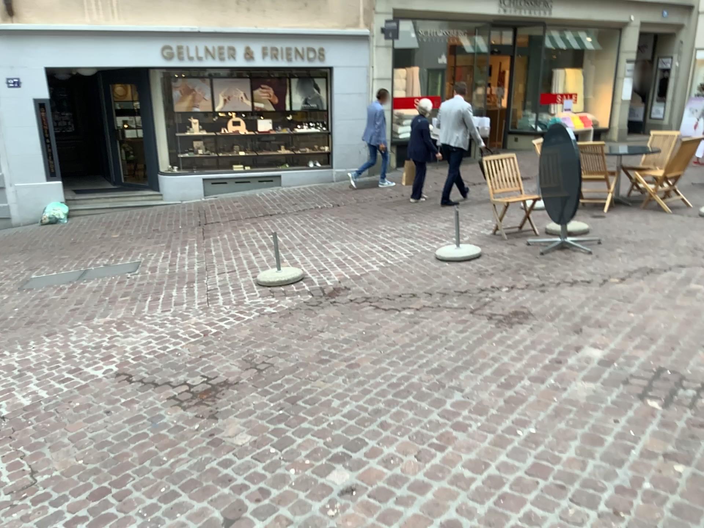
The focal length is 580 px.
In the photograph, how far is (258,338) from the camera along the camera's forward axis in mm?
4160

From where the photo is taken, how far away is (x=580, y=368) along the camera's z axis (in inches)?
124

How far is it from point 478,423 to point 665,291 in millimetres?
2356

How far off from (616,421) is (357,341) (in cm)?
172

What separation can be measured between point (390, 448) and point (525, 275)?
9.18 ft

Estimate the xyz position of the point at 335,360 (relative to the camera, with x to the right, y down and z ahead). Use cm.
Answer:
(-7, 60, 362)

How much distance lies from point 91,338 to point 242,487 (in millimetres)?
2696

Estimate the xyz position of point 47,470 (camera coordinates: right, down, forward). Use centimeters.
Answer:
(-141, 97, 273)

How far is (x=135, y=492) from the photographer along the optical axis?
2.46 meters

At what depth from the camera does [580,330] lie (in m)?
3.68

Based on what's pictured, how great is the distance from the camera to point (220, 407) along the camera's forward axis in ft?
10.4

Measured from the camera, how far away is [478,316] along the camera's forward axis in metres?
4.11

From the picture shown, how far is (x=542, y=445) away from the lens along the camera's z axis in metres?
2.50

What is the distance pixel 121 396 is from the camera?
345 centimetres

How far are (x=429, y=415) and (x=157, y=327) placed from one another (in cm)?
266

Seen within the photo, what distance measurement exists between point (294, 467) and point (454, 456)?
2.27ft

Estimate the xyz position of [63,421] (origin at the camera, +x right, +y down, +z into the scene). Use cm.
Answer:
(-158, 87, 323)

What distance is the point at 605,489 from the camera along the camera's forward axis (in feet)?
7.13
